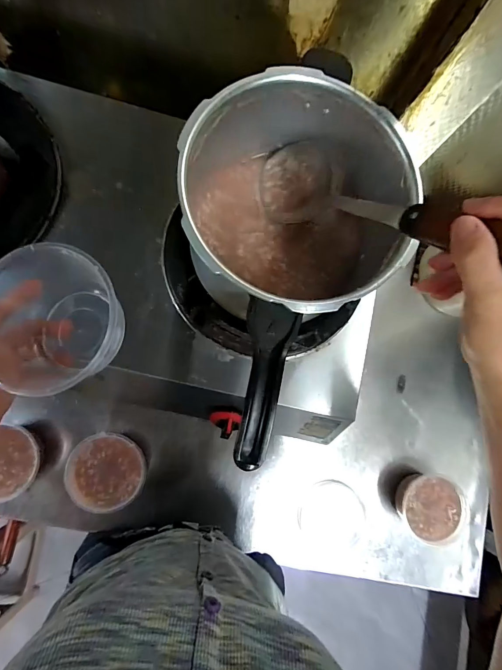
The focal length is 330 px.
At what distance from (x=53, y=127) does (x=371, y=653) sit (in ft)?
5.924

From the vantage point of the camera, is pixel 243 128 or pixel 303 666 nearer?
pixel 303 666

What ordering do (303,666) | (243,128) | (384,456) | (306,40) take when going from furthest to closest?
(384,456)
(306,40)
(243,128)
(303,666)

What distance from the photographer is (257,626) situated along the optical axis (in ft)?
0.783

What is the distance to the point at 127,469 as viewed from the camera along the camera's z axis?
1.667 ft

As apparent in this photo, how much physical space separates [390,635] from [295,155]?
66.09 inches

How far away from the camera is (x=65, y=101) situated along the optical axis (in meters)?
0.485

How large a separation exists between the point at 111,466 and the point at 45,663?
0.338m

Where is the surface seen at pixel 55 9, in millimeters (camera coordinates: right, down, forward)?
(-268, -444, 466)

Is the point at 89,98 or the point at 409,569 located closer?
the point at 89,98

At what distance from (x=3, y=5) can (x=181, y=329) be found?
50.2 centimetres

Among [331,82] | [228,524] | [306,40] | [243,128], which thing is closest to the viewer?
[331,82]

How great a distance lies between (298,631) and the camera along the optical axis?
24.7 centimetres

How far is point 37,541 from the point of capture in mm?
1169

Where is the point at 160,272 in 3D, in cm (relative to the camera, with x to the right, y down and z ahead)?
(-13.3, -8.9, 48.5)

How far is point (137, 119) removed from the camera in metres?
0.496

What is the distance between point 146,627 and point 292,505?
0.409 m

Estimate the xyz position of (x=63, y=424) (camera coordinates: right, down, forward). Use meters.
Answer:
(-0.315, 0.150, 0.546)

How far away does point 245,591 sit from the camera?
325 mm

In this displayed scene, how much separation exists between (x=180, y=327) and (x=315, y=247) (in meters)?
0.215

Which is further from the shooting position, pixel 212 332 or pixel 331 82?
pixel 212 332

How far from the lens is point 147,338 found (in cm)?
47.9

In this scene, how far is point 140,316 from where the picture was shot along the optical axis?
0.479m
